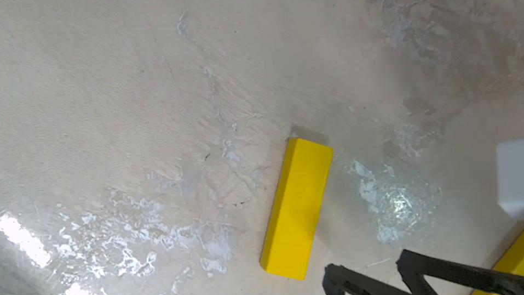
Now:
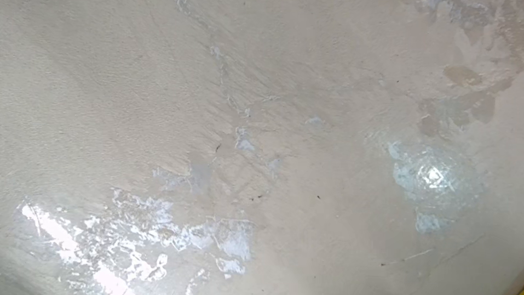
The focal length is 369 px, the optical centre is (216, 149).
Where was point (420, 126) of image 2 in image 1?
[383, 148]
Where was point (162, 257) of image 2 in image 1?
[152, 255]
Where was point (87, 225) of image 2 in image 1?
[84, 221]
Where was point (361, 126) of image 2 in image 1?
[332, 145]
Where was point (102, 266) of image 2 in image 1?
[95, 260]
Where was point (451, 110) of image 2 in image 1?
[409, 135]
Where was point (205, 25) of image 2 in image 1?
[200, 48]
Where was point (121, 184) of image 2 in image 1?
[118, 185]
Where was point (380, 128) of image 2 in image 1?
[349, 148]
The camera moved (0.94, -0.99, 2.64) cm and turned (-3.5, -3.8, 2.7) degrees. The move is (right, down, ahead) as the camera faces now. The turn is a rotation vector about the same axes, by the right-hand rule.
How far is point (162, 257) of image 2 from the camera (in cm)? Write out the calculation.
In image 1: (152, 255)
Lens distortion: small, but non-square pixels can throw off triangulation
Depth ≈ 22.9 cm
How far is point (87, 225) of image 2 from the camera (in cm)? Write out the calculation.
In image 1: (84, 221)
Lens distortion: small
Corrected for the turn = (84, 221) rotated by (3.5, 3.8, -2.7) degrees = (115, 202)
Parallax in x = 115 − 87 = 28 px
Pixels from centre = 115 − 216 = -101 px
Depth = (focal length × move right − pixels from centre × move ahead) ÷ parallax = (369 × 0.94 − (-101) × 2.64) ÷ 28 = (346.86 − (-266.64)) ÷ 28 = 613.5 ÷ 28 = 21.9 cm
